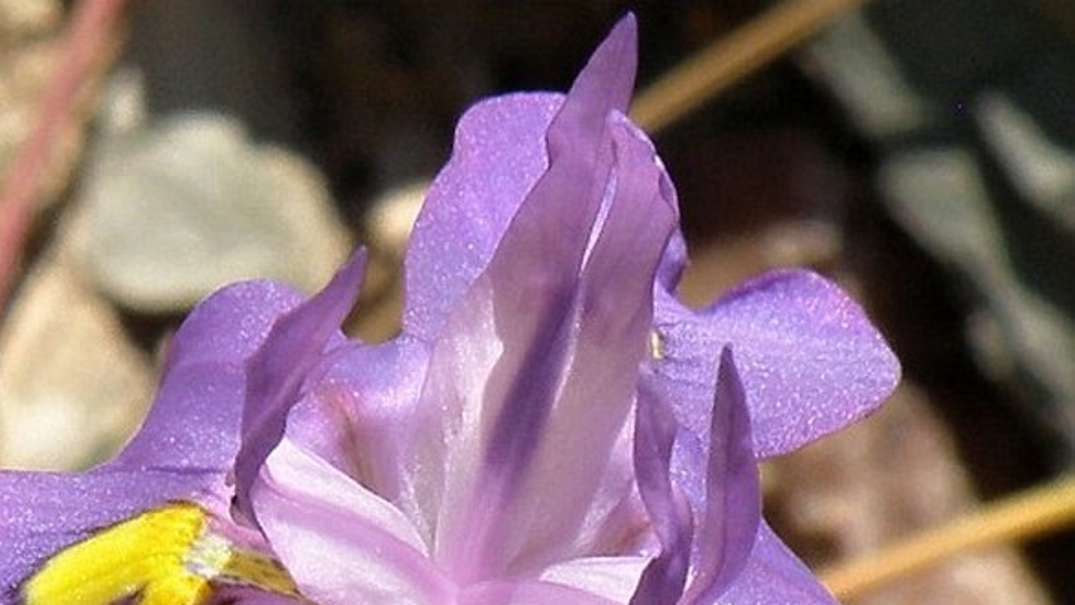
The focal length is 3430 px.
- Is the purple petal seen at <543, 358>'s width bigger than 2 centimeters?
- no
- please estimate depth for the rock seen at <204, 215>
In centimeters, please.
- The camera is 31.4 centimeters from the rock seen at <204, 215>.
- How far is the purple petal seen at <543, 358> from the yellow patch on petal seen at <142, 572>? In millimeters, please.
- I get 22 millimeters.
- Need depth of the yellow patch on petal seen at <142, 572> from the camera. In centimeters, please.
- The camera is 16.6 centimeters from the yellow patch on petal seen at <142, 572>.
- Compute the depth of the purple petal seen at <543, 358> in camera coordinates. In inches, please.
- About 6.6 inches from the camera.
